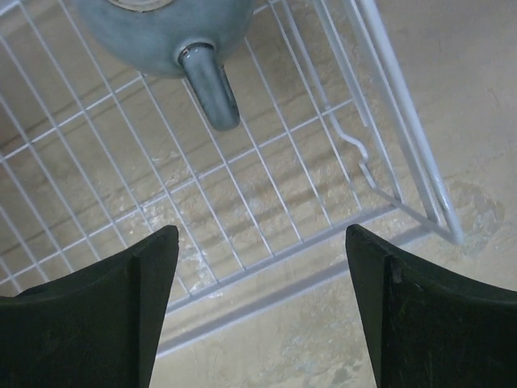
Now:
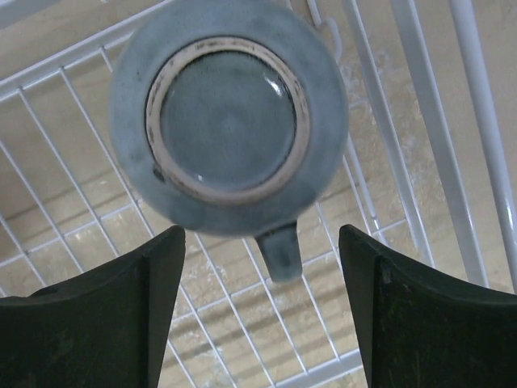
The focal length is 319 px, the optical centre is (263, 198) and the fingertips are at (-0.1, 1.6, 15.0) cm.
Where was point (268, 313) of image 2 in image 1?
[245, 216]
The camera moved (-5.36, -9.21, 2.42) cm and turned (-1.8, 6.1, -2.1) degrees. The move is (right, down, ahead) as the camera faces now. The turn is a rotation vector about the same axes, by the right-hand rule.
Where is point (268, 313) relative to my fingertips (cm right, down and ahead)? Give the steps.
Same point in image 1: (245, 216)
Lens distortion: small
Without the rotation = (245, 216) rotated by (1.8, -6.1, 2.1) degrees = (210, 205)
Parallax in y = 205 - 313 = -108 px
Pixels from centre = 205 - 198 = 7 px
Depth = (focal length · move down - pixels from centre · move ahead) / parallax = (319 · (-9.21) - 7 · 2.42) / (-108) = (-2937.99 - 16.94) / (-108) = -2954.93 / (-108) = 27.4 cm
Right of the camera = (x - centre x) · depth / focal length = (268 - 263) · 27.4 / 319 = 0.4 cm
Down from the camera = (y - centre y) · depth / focal length = (313 - 198) · 27.4 / 319 = 9.9 cm
Offset = (right, down, depth) - fingertips = (0.4, 9.9, 27.4) - (-0.1, 1.6, 15.0) = (0.5, 8.3, 12.4) cm
Is that point where the fingertips would close? no
